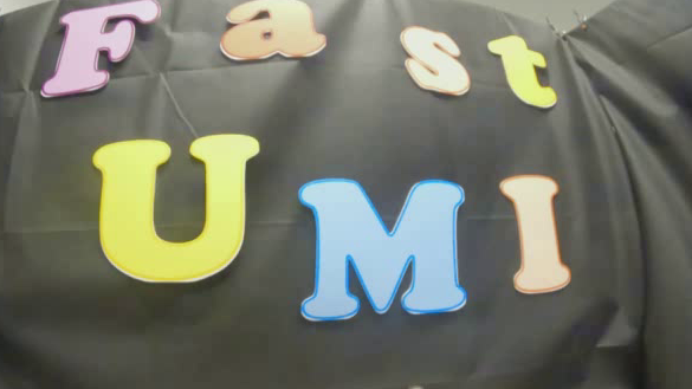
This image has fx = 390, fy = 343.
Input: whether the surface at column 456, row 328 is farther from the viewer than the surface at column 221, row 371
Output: Yes.
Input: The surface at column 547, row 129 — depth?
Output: Approximately 97.1cm.
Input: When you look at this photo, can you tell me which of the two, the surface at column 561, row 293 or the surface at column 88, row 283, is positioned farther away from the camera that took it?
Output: The surface at column 561, row 293.
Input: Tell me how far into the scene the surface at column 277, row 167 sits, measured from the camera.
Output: Approximately 77.1cm.
